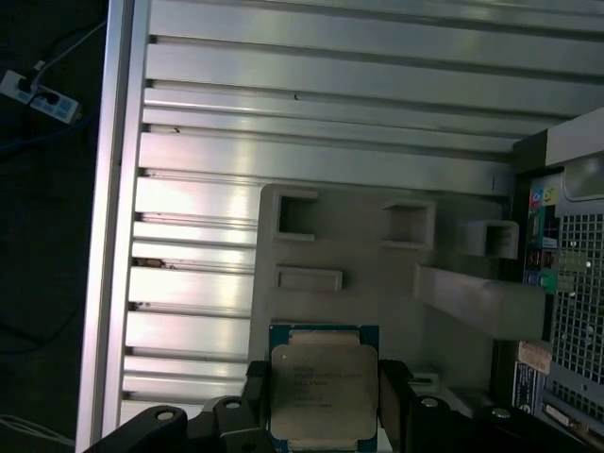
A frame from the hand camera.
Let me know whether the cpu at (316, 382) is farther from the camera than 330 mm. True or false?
false
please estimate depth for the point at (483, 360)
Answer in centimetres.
The depth of the point at (483, 360) is 33.1 cm.
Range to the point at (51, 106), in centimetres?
The camera is separated from the point at (51, 106) by 109.7 cm.
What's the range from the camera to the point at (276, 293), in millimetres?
From where the picture was taken, the point at (276, 293) is about 322 mm away.
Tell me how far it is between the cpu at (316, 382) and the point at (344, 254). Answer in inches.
The segment joining the cpu at (316, 382) and the point at (344, 254) has a length of 7.4 in.
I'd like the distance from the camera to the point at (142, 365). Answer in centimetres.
The point at (142, 365) sits 32.9 cm from the camera.
